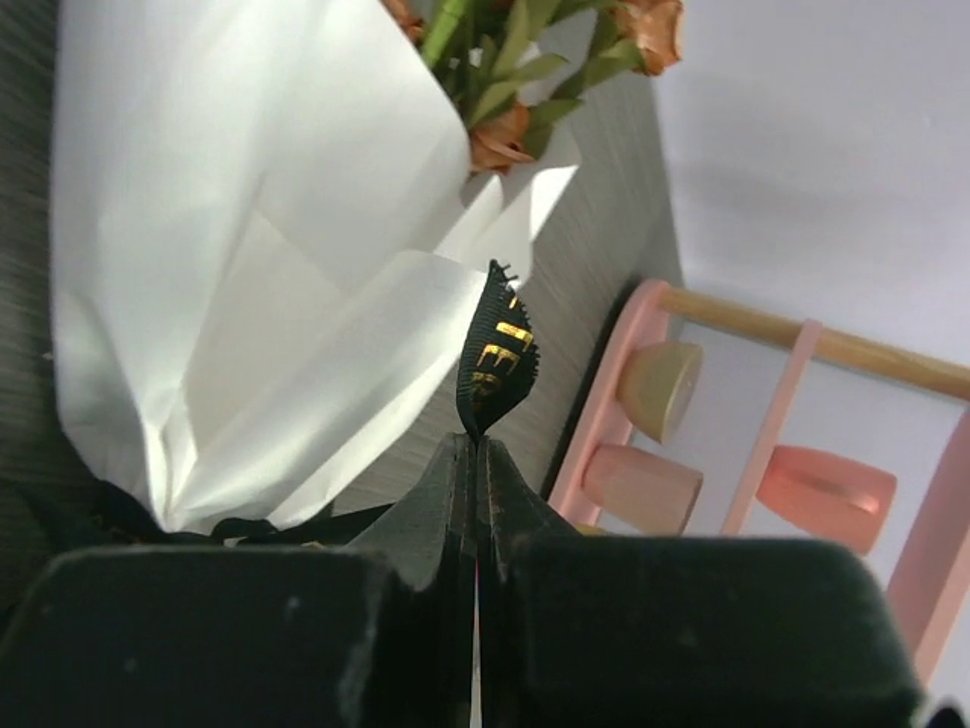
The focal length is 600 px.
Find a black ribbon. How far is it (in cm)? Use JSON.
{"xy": [494, 352], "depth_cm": 13.5}
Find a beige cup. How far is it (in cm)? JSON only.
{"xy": [660, 387], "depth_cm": 60.2}
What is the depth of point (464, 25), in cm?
22.9
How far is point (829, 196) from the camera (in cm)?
60.8
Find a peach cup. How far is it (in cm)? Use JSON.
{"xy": [641, 486], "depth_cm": 60.8}
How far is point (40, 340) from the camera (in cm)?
17.6
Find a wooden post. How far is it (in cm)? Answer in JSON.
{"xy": [825, 343], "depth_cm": 59.0}
